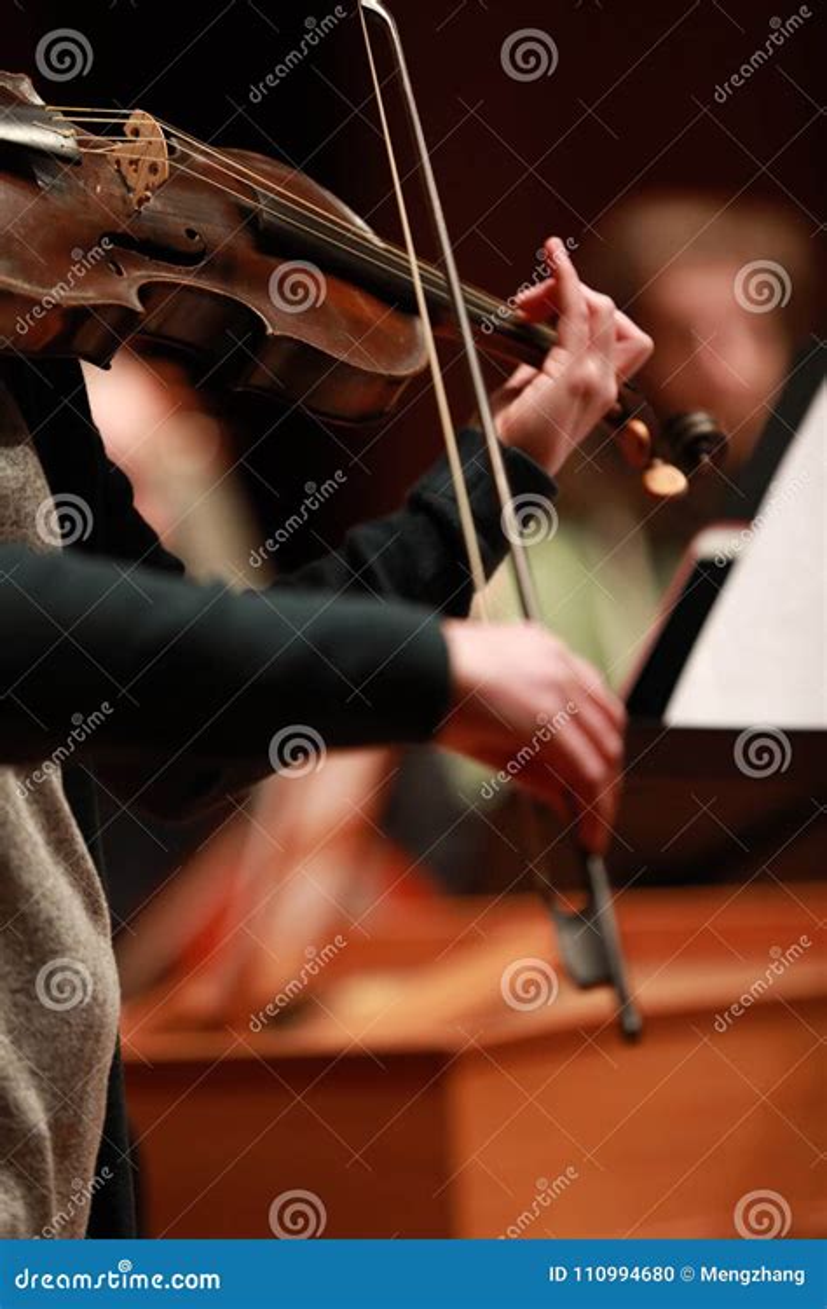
Query: how long the violin bridge in real life
Report lengths in cm. Round it.
Result: 5
Query: Camera-to-violin bridge range? Report lengths in cm. Round it.
Result: 123
